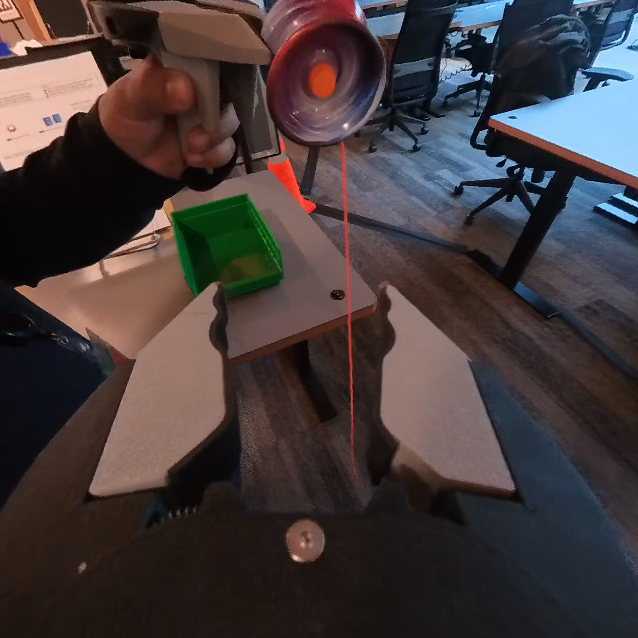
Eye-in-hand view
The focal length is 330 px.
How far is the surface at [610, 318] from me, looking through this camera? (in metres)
about 1.652 metres

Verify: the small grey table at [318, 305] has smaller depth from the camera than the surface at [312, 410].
yes

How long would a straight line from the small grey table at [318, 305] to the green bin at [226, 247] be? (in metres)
about 0.340 metres

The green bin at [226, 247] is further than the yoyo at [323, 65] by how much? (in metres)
about 0.741 metres

